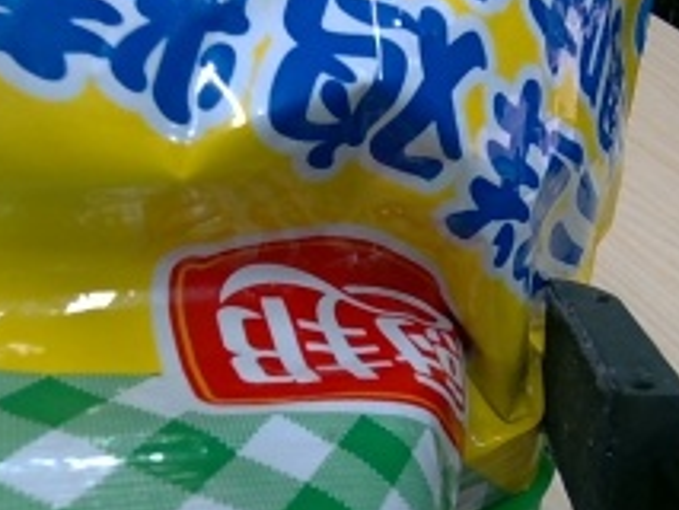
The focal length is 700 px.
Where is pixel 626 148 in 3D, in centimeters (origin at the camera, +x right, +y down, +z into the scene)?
(16.7, -6.2, 38.9)

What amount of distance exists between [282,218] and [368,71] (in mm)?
18

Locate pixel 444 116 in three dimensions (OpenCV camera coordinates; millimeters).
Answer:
(12, -15, 76)

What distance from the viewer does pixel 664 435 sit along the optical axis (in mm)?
74

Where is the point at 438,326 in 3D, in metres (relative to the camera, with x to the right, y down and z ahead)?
(0.012, 0.009, 0.085)

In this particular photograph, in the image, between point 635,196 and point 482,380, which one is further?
point 635,196

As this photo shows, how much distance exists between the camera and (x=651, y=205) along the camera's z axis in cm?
35.0

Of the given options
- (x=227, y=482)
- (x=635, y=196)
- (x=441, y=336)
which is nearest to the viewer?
(x=227, y=482)

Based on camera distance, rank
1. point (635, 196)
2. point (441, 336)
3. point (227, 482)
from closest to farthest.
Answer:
point (227, 482) → point (441, 336) → point (635, 196)

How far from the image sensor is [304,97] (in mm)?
71

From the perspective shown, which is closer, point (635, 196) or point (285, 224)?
point (285, 224)

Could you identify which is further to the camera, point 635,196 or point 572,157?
point 635,196

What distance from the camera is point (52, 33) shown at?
66 mm

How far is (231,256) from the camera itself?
0.077m

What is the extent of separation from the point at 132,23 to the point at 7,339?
0.032m

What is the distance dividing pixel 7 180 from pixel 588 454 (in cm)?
6.8

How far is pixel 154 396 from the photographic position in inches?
2.59

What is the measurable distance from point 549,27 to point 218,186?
47 millimetres

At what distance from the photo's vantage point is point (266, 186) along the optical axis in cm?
7.4

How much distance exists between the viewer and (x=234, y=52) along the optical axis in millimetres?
71

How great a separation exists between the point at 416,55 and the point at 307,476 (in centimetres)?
4.5

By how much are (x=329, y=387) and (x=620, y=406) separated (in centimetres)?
3.2

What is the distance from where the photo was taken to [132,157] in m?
0.068
